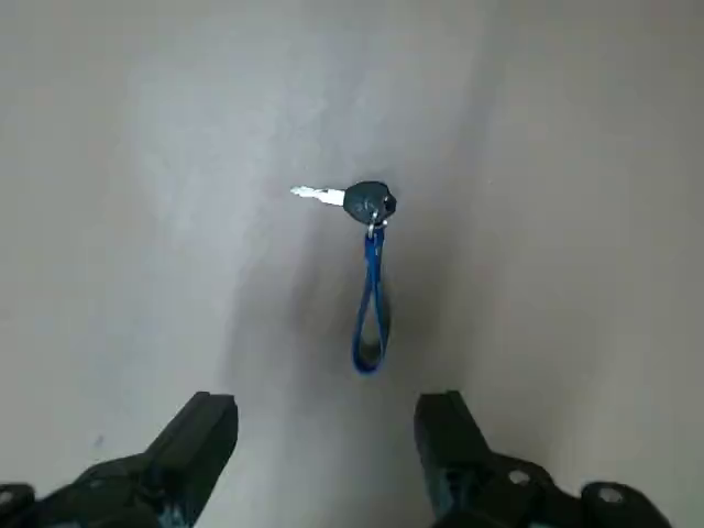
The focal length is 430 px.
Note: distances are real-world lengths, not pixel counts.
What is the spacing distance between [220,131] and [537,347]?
0.865 feet

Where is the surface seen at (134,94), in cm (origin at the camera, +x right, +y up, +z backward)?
(-13.6, 10.7, -25.9)

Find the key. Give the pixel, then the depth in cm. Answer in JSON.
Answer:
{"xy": [366, 204], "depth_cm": 27.3}

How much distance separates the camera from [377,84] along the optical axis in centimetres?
27.0

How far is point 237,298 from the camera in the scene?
285 mm

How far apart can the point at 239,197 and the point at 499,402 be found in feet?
0.773

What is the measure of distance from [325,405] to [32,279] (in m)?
0.210

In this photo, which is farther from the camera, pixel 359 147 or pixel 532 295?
pixel 532 295

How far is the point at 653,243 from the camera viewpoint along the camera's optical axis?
30.2 cm

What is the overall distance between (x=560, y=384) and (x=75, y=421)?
0.347m

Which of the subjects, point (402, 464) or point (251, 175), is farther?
point (402, 464)

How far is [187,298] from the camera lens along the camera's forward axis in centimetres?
28.3

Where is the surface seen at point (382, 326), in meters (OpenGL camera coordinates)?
(0.018, -0.039, -0.290)

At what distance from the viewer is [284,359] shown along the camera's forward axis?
0.967ft

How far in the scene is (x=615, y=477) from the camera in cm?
33.3

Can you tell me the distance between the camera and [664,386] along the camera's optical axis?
1.058ft

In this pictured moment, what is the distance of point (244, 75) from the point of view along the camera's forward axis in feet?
0.861
